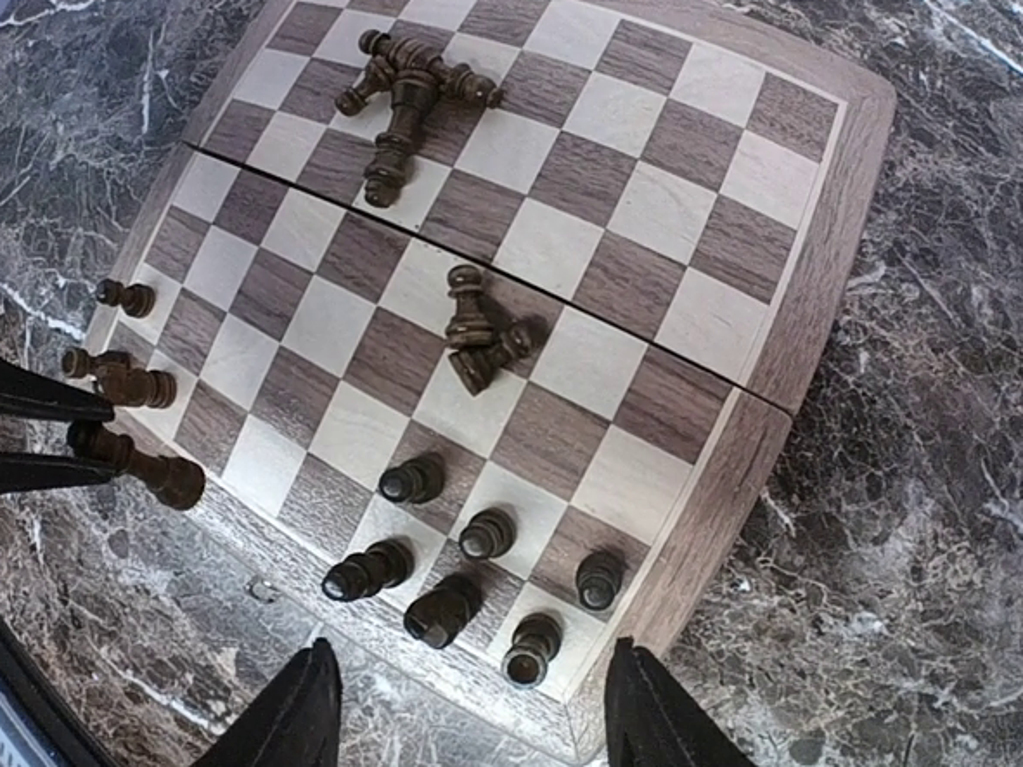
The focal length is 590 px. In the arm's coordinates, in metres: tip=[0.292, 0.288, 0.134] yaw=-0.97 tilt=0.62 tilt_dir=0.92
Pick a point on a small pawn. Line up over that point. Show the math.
Small pawn: at (366, 573)
Where the gripper would land: (539, 574)
Gap right in the image ≈ -0.048 m
Gap up in the image ≈ 0.004 m
Image right, in the arm's axes = (cos(yaw), sin(yaw)) = (cos(-0.97), sin(-0.97)) = (0.565, -0.825)
Image up, in the arm's axes = (-sin(yaw), cos(yaw)) = (0.825, 0.565)
Move = gap right · image right + gap up · image up = -0.048 · (0.565, -0.825) + 0.004 · (0.825, 0.565) = (-0.024, 0.042) m
Target = tip + move = (0.292, 0.288) + (-0.024, 0.042) = (0.268, 0.330) m
Length of the move = √((-0.024)² + 0.042²) = 0.048 m
Lined up already (within 0.02 m)? 0.048 ≥ 0.02, so no
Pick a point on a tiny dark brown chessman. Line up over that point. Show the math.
Tiny dark brown chessman: at (172, 478)
Where the gripper would land: (539, 574)
Gap right in the image ≈ -0.102 m
Gap up in the image ≈ 0.031 m
Image right, in the arm's axes = (cos(yaw), sin(yaw)) = (cos(-0.97), sin(-0.97)) = (0.565, -0.825)
Image up, in the arm's axes = (-sin(yaw), cos(yaw)) = (0.825, 0.565)
Move = gap right · image right + gap up · image up = -0.102 · (0.565, -0.825) + 0.031 · (0.825, 0.565) = (-0.032, 0.102) m
Target = tip + move = (0.292, 0.288) + (-0.032, 0.102) = (0.260, 0.390) m
Length of the move = √((-0.032)² + 0.102²) = 0.107 m
Lined up already (within 0.02 m)? 0.107 ≥ 0.02, so no
